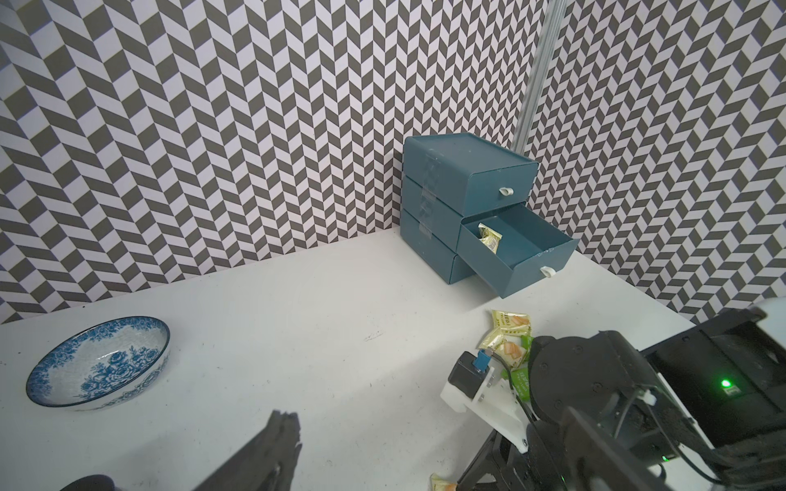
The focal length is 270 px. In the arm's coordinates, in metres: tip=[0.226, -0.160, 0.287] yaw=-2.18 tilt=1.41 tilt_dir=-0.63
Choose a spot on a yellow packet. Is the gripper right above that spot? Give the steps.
Yellow packet: at (509, 338)
Spot straight below the gripper: below the picture
Error right in the picture ≈ 0.199 m
Error up in the picture ≈ 0.265 m
Picture right, in the arm's axes = (cos(yaw), sin(yaw)) = (cos(-2.18), sin(-2.18)) = (-0.572, -0.820)
Picture up, in the arm's axes = (-sin(yaw), cos(yaw)) = (0.820, -0.572)
Move = error right * picture right + error up * picture up = 0.199 * (-0.572, -0.820) + 0.265 * (0.820, -0.572) = (0.103, -0.315) m
New position = tip + move = (0.226, -0.160) + (0.103, -0.315) = (0.329, -0.475) m
Length of the move = sqrt(0.103^2 + (-0.315)^2) = 0.331 m
Lined up (within 0.02 m)? 0.331 >= 0.02, so no
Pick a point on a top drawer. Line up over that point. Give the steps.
Top drawer: at (481, 178)
Spot straight below the gripper: below the picture
Error right in the picture ≈ 0.131 m
Error up in the picture ≈ 0.413 m
Picture right, in the arm's axes = (cos(yaw), sin(yaw)) = (cos(-2.18), sin(-2.18)) = (-0.572, -0.820)
Picture up, in the arm's axes = (-sin(yaw), cos(yaw)) = (0.820, -0.572)
Move = error right * picture right + error up * picture up = 0.131 * (-0.572, -0.820) + 0.413 * (0.820, -0.572) = (0.264, -0.344) m
New position = tip + move = (0.226, -0.160) + (0.264, -0.344) = (0.490, -0.504) m
Length of the move = sqrt(0.264^2 + (-0.344)^2) = 0.434 m
Lined up before moving (within 0.02 m)? 0.434 >= 0.02, so no
